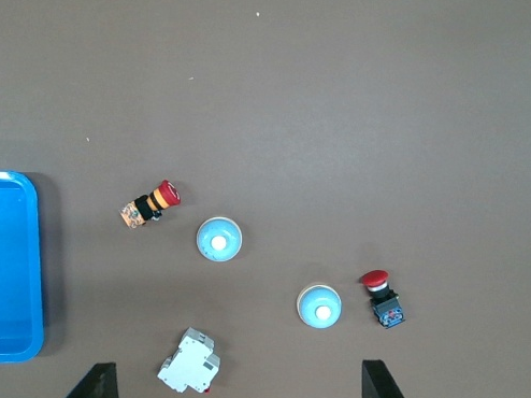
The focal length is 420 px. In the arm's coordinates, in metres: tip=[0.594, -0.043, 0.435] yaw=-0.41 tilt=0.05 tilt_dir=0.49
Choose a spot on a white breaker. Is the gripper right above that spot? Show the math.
White breaker: at (191, 367)
Where the gripper would land: (246, 236)
Offset right in the picture: about -0.079 m
Offset up in the picture: about -0.177 m
Picture right, in the arm's axes = (cos(yaw), sin(yaw)) = (cos(-0.41), sin(-0.41)) = (0.917, -0.399)
Picture up, in the arm's axes = (-sin(yaw), cos(yaw)) = (0.399, 0.917)
Move = offset right * picture right + offset up * picture up = -0.079 * (0.917, -0.399) + (-0.177) * (0.399, 0.917) = (-0.143, -0.131) m
New position = tip + move = (0.594, -0.043) + (-0.143, -0.131) = (0.451, -0.174) m
Length of the move = sqrt((-0.143)^2 + (-0.131)^2) = 0.194 m
Lined up (within 0.02 m)? 0.194 >= 0.02, so no
